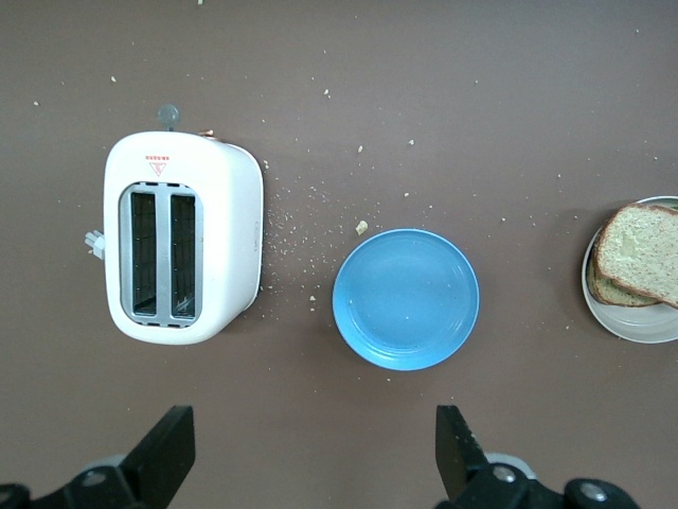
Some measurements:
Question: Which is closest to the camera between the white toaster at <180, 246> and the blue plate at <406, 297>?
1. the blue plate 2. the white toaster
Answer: 2

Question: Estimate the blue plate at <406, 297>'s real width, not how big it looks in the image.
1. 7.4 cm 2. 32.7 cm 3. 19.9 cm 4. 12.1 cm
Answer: 3

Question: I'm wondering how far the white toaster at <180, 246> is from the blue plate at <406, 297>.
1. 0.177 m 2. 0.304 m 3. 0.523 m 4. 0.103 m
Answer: 2

